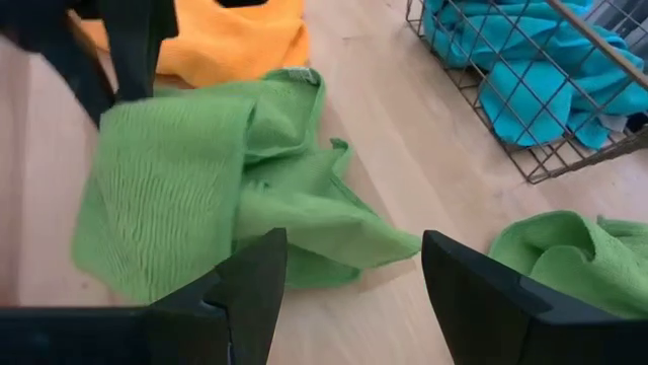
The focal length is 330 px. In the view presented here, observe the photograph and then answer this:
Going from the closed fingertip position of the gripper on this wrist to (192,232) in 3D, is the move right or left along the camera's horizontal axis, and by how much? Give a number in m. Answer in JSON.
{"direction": "left", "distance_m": 0.063}

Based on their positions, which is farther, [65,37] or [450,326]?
[65,37]

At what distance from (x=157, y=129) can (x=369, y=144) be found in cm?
18.1

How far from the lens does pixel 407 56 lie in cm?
35.2

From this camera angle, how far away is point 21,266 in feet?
0.633

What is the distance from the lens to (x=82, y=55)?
137 millimetres

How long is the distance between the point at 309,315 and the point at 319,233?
7.4cm

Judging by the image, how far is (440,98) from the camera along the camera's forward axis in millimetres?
326

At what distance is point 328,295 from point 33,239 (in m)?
0.187

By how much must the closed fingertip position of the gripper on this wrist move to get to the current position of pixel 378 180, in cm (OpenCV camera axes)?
(3.2, -2.1, 15.4)

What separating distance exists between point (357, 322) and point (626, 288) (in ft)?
0.521

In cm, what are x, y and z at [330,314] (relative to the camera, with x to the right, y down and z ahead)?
(0.3, 8.2, 20.6)

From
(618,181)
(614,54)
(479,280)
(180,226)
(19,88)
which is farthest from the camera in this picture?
(618,181)

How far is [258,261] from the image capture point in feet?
0.254

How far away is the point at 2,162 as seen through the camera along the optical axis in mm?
223

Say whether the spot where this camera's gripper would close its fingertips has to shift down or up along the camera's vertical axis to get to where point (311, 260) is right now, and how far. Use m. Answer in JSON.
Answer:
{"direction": "down", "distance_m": 0.030}

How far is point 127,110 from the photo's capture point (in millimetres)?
138

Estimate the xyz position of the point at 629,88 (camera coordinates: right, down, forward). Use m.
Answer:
(0.279, -0.088, 0.298)

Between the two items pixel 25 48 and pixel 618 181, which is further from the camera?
pixel 618 181

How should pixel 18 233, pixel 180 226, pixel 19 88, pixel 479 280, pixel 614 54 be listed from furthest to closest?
pixel 19 88 > pixel 18 233 > pixel 614 54 > pixel 180 226 > pixel 479 280

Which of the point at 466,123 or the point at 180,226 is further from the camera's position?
the point at 466,123

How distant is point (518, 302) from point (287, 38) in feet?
0.910

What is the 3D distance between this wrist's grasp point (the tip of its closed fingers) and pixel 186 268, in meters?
0.070

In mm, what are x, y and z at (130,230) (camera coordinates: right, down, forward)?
(-80, 19, 134)

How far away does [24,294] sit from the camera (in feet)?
0.609

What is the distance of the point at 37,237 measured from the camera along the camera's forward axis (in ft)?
0.663

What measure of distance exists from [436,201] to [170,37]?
215 mm
